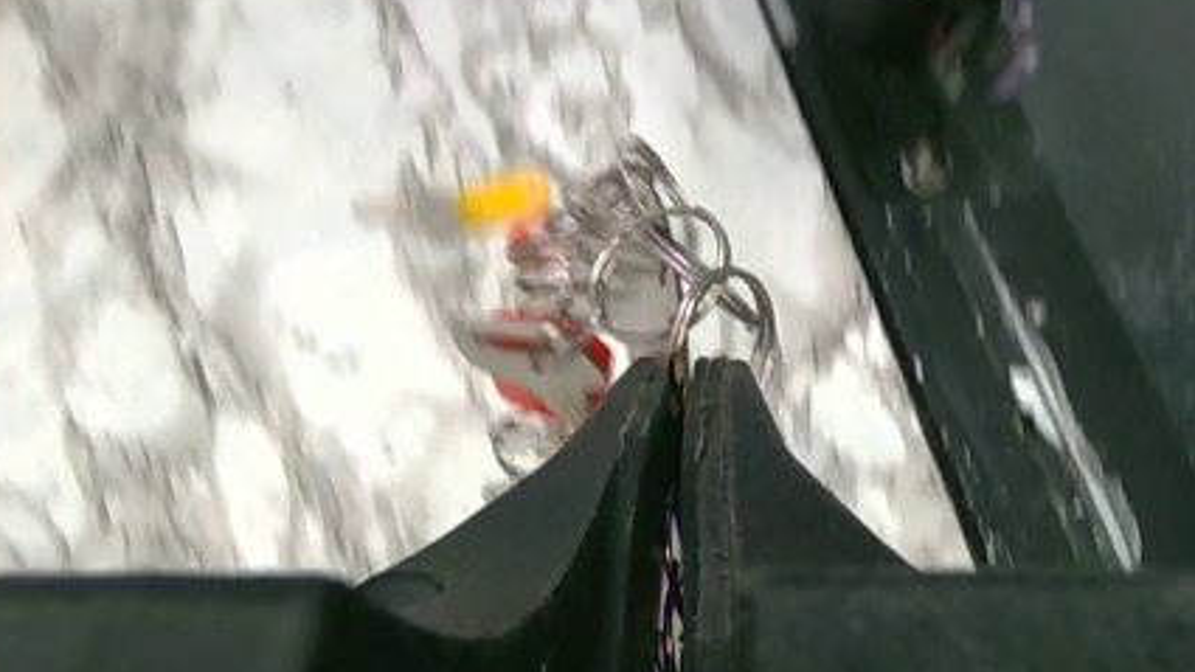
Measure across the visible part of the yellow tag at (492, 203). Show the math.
True size: about 4.7 cm
Edge pixels: (458, 212), (553, 188)
Apparent size = sqrt((553 - 458)^2 + (212 - 188)^2) = 98 px
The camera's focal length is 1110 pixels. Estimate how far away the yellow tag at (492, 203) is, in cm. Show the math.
Distance from the camera = focal length * true size / apparent size = 1110 * 4.7 / 98 = 53.2 cm
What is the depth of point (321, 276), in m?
0.488
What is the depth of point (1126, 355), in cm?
56.6
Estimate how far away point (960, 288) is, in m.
0.564
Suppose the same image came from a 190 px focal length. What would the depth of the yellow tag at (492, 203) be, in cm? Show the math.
Distance from the camera = focal length * true size / apparent size = 190 * 4.7 / 98 = 9.1 cm
